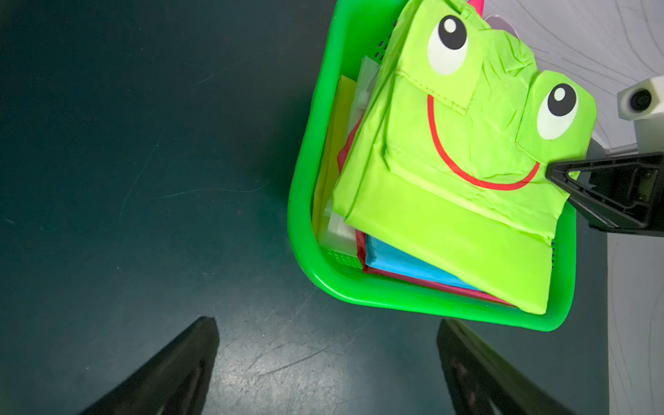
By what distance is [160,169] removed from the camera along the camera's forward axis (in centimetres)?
20.7

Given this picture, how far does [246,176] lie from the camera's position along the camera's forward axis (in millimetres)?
235

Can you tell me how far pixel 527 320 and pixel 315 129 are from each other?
27.7cm

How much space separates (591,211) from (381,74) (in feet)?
0.718

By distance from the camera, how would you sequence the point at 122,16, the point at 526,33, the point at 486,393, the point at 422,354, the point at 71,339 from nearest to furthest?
the point at 486,393, the point at 71,339, the point at 122,16, the point at 422,354, the point at 526,33

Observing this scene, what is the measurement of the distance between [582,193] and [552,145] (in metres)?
0.047

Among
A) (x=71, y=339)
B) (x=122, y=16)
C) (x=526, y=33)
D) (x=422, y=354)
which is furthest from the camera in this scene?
(x=526, y=33)

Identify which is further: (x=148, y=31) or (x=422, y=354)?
(x=422, y=354)

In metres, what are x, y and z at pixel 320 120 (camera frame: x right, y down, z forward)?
(-0.006, -0.055, 0.164)

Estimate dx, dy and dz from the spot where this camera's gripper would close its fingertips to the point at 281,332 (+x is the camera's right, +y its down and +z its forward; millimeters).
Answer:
(-49, 71, 138)

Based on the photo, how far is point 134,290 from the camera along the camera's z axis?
19.2cm

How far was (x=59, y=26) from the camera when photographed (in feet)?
0.623

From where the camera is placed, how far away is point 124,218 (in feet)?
0.637

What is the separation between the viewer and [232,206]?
0.227m

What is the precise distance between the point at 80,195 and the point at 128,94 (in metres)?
0.089

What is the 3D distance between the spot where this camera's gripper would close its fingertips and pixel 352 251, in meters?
0.124

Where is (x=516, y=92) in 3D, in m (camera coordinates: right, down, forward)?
(0.164, -0.091, 0.204)

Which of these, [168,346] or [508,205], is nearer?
[168,346]

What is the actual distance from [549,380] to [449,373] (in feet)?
1.628

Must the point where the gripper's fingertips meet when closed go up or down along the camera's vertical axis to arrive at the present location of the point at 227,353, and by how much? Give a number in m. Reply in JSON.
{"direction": "down", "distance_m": 0.079}

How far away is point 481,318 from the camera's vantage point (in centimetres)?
21.4

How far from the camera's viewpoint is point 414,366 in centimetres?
29.2

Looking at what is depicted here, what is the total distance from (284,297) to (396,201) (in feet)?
0.486

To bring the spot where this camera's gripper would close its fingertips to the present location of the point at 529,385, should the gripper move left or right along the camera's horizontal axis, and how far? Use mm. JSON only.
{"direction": "right", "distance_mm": 53}

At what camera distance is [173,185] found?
0.689 feet

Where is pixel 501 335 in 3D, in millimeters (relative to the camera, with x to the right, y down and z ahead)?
(265, 190, 357)

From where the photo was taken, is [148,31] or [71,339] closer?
[71,339]
